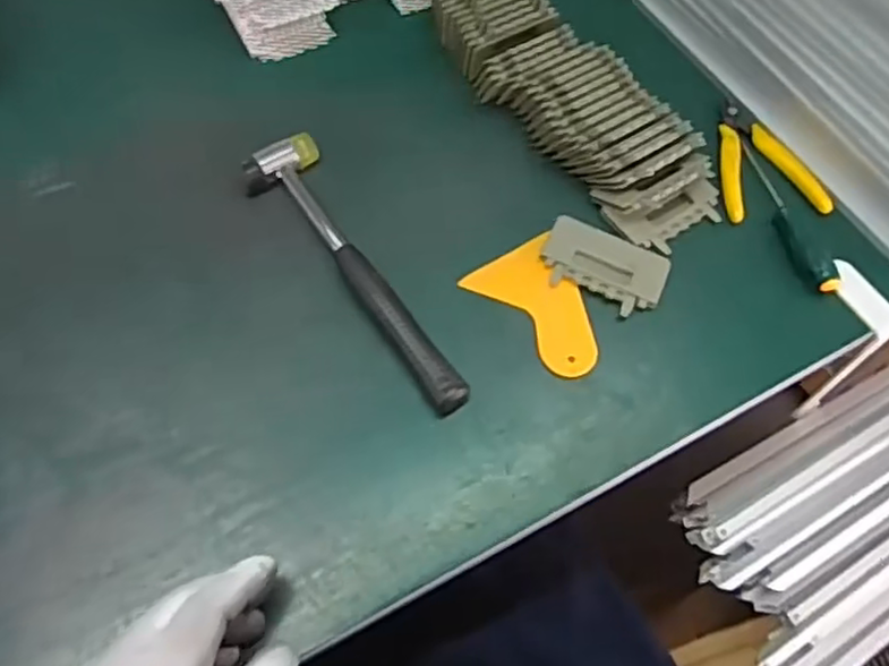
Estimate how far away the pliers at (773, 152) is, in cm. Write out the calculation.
Opposite edges: (733, 103), (733, 224)
Actual size across the line of sight ≈ 9.5 cm
Size in the image = 224 - 103 = 121 px
Focal length ≈ 750 px
Distance from the camera = focal length · actual size / size in the image = 750 · 9.5 / 121 = 58.9 cm
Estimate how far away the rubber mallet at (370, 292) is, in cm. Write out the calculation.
Opposite edges: (268, 145), (440, 416)
Actual size across the line of sight ≈ 22.1 cm
Size in the image = √((440 - 268)² + (416 - 145)²) = 321 px
Distance from the camera = focal length · actual size / size in the image = 750 · 22.1 / 321 = 51.6 cm
